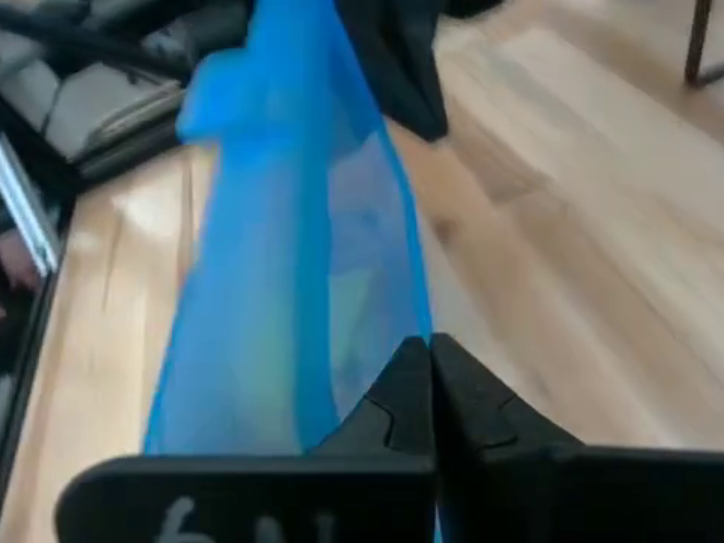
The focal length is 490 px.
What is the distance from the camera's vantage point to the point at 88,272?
17.79 inches

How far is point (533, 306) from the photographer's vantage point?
265 mm

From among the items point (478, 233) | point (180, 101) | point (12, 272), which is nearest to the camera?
point (478, 233)

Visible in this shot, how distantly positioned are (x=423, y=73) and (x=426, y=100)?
0.044ft

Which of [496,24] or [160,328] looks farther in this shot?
[496,24]

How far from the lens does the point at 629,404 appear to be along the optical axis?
216 millimetres

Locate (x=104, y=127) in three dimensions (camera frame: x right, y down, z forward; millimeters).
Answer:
(-308, -172, 585)

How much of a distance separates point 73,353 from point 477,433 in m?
0.403

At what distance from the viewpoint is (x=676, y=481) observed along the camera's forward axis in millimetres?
33

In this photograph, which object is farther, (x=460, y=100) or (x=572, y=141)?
(x=460, y=100)

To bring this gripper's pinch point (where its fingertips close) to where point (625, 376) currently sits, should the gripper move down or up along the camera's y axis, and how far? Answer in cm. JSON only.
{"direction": "down", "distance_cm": 3.0}

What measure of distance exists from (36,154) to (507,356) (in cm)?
51.6

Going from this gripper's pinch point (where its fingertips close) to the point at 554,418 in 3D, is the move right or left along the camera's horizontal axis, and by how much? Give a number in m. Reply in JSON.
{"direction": "right", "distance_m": 0.077}

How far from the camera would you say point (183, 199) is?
1.552 ft

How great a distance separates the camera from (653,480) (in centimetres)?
3.3

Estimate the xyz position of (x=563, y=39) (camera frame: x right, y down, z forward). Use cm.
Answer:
(17.5, -20.1, 41.8)

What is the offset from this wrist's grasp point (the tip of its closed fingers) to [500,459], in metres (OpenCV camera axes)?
(0.004, 0.003, -0.052)

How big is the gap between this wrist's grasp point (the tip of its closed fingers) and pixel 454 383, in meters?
0.030

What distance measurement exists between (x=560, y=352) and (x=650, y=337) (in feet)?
0.139

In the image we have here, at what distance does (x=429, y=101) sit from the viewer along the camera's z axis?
0.237 meters

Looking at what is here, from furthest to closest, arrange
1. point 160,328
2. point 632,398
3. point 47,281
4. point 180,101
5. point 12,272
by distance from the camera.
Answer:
point 12,272 → point 180,101 → point 47,281 → point 160,328 → point 632,398

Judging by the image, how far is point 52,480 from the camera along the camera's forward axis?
1.017 feet

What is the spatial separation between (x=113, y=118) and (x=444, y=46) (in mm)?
406

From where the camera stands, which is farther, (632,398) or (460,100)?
(460,100)

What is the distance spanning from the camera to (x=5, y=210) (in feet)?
1.820

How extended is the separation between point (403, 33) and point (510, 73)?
0.213m

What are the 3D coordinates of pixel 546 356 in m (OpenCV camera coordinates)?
(0.094, 0.043, 0.244)
